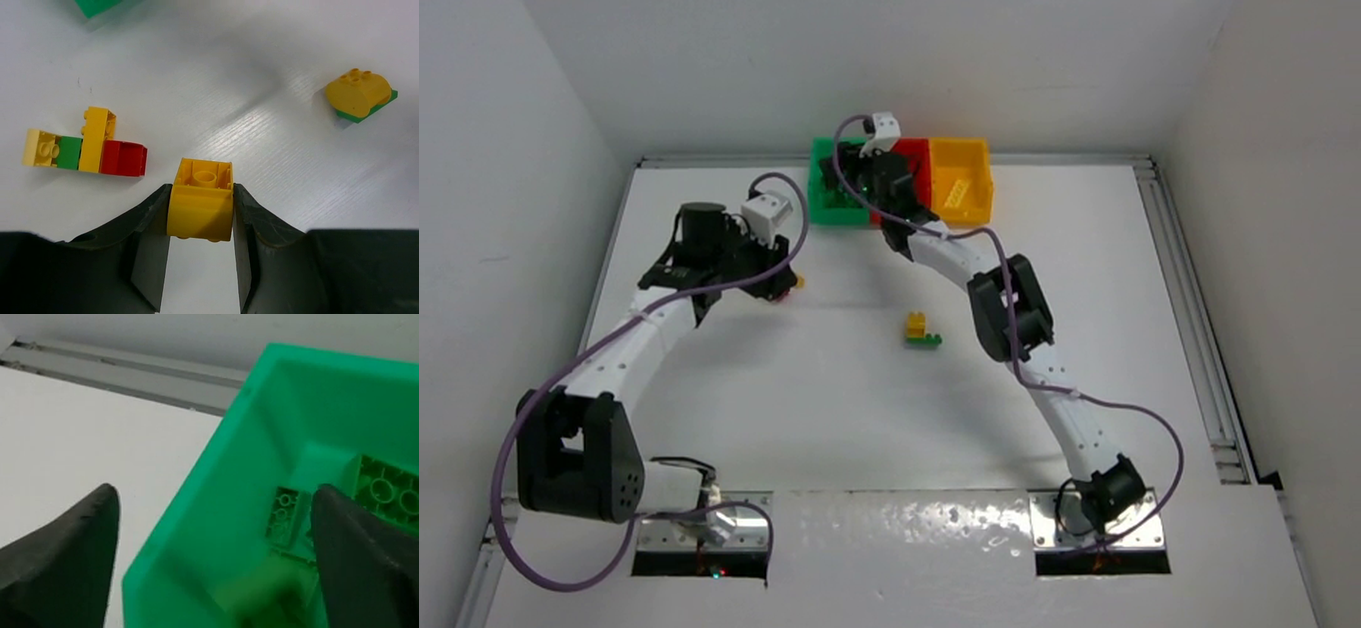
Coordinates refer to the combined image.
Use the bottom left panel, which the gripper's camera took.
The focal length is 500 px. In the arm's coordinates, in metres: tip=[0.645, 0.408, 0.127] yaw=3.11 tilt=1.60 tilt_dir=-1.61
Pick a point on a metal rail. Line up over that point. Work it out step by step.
Metal rail: pixel (129, 364)
Spot straight below the gripper: (296, 619)
Gap right in the image ≈ -0.139 m
Gap up in the image ≈ 0.273 m
Image right, in the arm's axes = (cos(yaw), sin(yaw)) = (cos(3.11), sin(3.11)) = (-1.000, 0.032)
Image up, in the arm's axes = (-sin(yaw), cos(yaw)) = (-0.032, -1.000)
Move = gap right × image right + gap up × image up = -0.139 × (-1.000, 0.032) + 0.273 × (-0.032, -1.000) = (0.130, -0.277) m
Target = tip + move = (0.645, 0.408) + (0.130, -0.277) = (0.775, 0.131) m
Length of the move = √(0.130² + (-0.277)²) = 0.306 m
Lined up to begin with (within 0.02 m)? 0.306 ≥ 0.02, so no
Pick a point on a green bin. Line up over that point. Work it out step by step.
Green bin: pixel (380, 384)
Spot straight below the gripper: (296, 619)
Gap right in the image ≈ 0.060 m
Gap up in the image ≈ 0.084 m
Image right, in the arm's axes = (cos(yaw), sin(yaw)) = (cos(3.11), sin(3.11)) = (-1.000, 0.032)
Image up, in the arm's axes = (-sin(yaw), cos(yaw)) = (-0.032, -1.000)
Move = gap right × image right + gap up × image up = 0.060 × (-1.000, 0.032) + 0.084 × (-0.032, -1.000) = (-0.063, -0.082) m
Target = tip + move = (0.645, 0.408) + (-0.063, -0.082) = (0.582, 0.326) m
Length of the move = √((-0.063)² + (-0.082)²) = 0.103 m
Lined up to begin with (within 0.02 m)? 0.103 ≥ 0.02, so no
